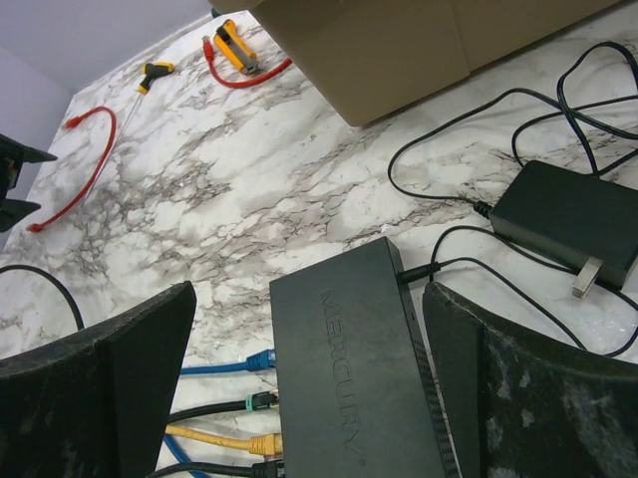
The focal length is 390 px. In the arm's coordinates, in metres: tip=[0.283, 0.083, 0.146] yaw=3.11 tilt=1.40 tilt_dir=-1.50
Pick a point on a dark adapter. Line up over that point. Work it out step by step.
Dark adapter: pixel (576, 219)
Where the gripper would land: (405, 349)
Gap right in the picture ≈ 0.104 m
Gap up in the picture ≈ 0.052 m
Picture right, in the arm's axes = (cos(yaw), sin(yaw)) = (cos(3.11), sin(3.11)) = (-1.000, 0.032)
Picture up, in the arm's axes = (-sin(yaw), cos(yaw)) = (-0.032, -1.000)
Move = gap right * picture right + gap up * picture up = 0.104 * (-1.000, 0.032) + 0.052 * (-0.032, -1.000) = (-0.106, -0.049) m
New position = tip + move = (0.283, 0.083) + (-0.106, -0.049) = (0.177, 0.034) m
Length of the move = sqrt((-0.106)^2 + (-0.049)^2) = 0.117 m
Lined up already (within 0.02 m)? 0.117 >= 0.02, so no
